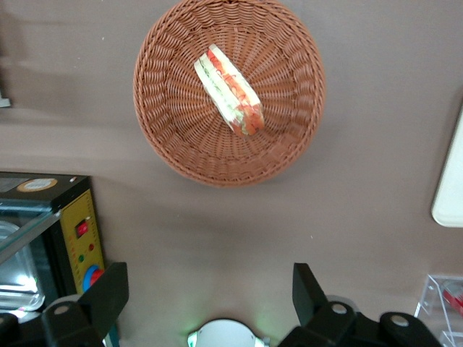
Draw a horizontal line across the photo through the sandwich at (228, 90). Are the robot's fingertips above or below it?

below

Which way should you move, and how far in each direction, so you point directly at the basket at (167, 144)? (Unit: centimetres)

left by 9.9, up by 5.5

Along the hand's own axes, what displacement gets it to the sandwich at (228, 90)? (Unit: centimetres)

right by 0.7, up by 13.3, forward by 24.5

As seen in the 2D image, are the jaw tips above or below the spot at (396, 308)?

above

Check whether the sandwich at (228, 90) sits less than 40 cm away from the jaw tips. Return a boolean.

true

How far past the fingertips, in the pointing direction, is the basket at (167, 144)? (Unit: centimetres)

33.1

